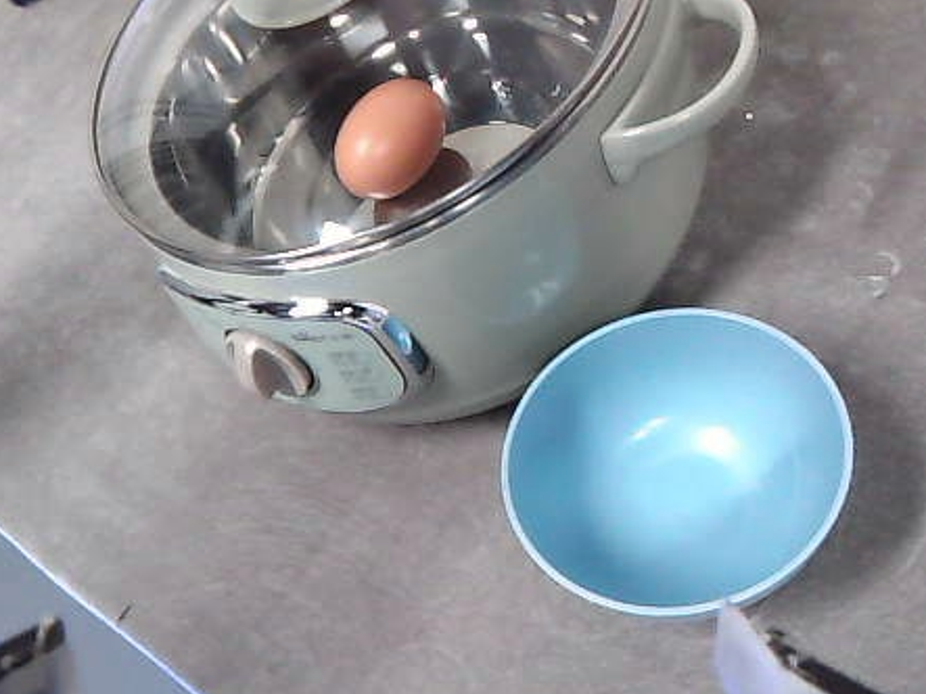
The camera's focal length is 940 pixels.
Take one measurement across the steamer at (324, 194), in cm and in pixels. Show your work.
True size ≈ 24.3 cm
Endpoints: (107, 194), (699, 194)
Size in the image = 699 - 107 = 592 px
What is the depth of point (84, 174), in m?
0.631
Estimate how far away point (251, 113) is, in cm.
46.6
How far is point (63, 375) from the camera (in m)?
0.554
